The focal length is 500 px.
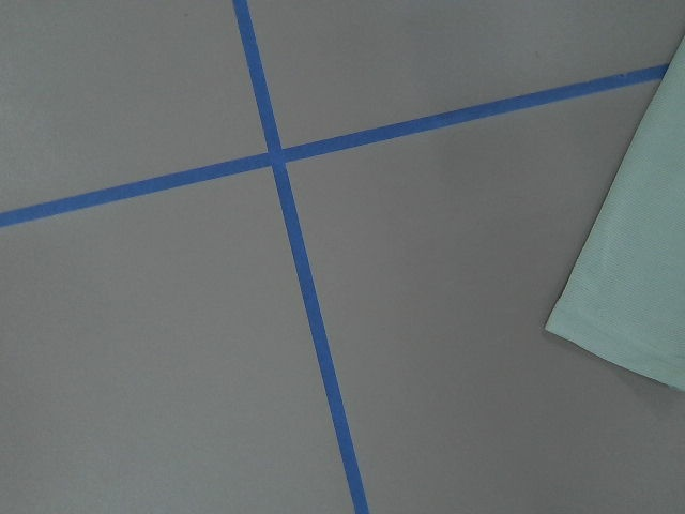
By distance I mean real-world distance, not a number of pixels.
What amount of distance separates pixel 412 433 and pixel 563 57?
299 millimetres

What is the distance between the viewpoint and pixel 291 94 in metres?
0.359

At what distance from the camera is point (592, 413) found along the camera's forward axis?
1.207ft

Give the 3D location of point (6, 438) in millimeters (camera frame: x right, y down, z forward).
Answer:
(-234, 125, 345)

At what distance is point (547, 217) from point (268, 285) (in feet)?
0.691

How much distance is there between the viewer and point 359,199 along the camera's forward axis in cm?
36.0

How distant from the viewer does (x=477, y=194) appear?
1.197 feet

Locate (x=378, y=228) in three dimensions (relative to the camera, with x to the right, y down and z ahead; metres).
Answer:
(0.026, -0.023, 0.360)

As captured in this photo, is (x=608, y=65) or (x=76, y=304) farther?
(x=608, y=65)

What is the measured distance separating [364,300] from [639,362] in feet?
0.685

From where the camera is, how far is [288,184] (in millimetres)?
357

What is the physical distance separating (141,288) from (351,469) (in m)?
0.197

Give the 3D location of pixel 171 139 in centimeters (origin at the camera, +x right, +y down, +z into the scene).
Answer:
(-12.1, -8.5, 35.3)

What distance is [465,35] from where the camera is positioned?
36.6cm

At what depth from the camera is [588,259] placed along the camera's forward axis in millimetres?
366

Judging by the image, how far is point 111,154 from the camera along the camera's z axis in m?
0.350

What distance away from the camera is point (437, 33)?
36.5cm

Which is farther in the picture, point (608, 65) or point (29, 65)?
point (608, 65)

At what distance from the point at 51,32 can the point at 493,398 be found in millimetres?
410

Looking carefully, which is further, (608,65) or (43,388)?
(608,65)

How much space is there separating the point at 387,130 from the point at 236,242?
0.447 ft
